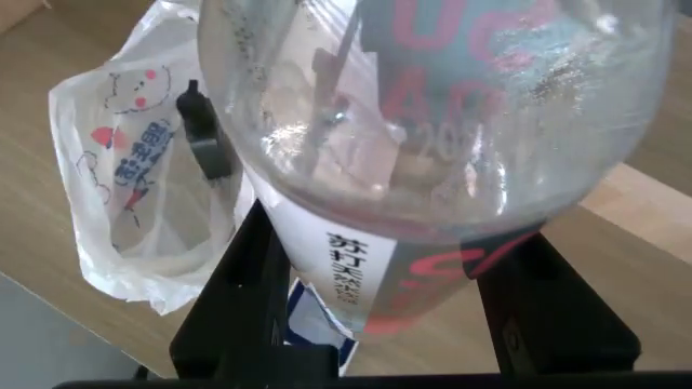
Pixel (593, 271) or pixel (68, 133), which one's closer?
pixel (68, 133)
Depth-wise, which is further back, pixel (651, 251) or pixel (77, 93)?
pixel (651, 251)
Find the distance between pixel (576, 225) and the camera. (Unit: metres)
0.578 m
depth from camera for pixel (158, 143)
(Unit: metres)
0.514 m
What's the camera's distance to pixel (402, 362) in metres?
0.457 m
